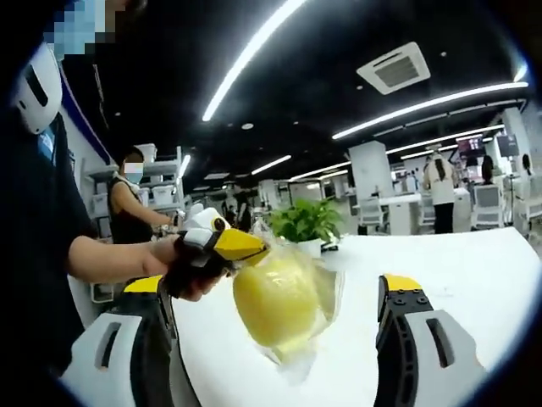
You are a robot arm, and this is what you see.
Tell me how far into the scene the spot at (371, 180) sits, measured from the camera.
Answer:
185.1 in
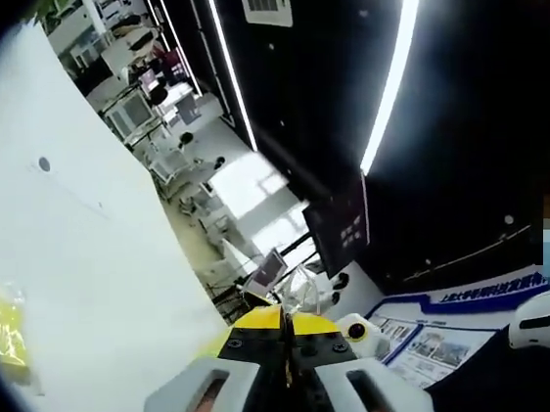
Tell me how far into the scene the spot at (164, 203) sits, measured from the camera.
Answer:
137.5 in
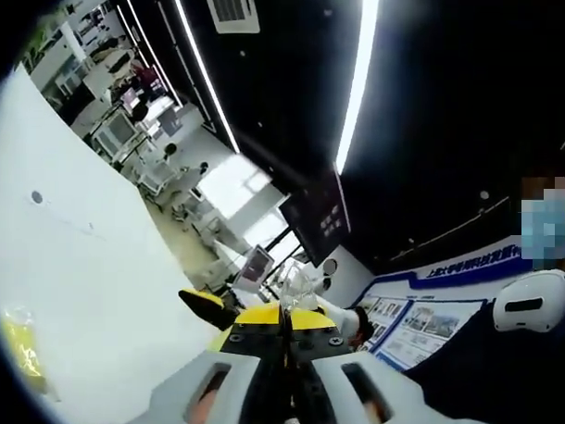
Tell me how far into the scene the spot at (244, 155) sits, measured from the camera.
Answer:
227.2 in
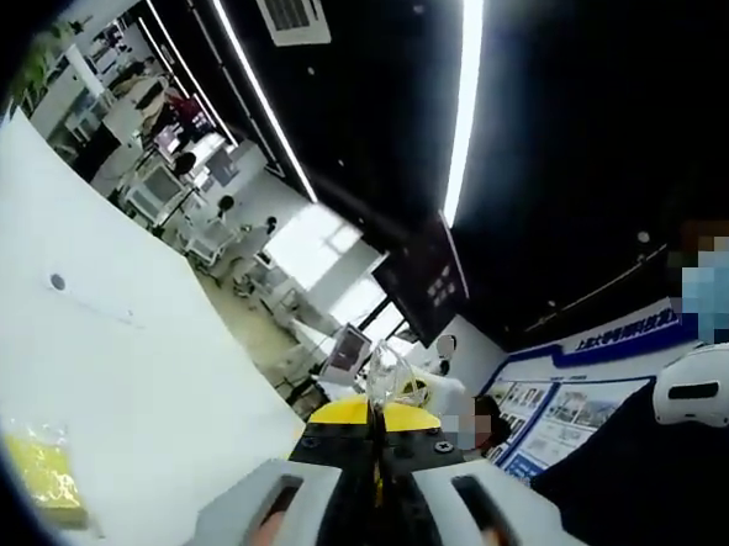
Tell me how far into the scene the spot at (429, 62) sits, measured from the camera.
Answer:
62.7 in
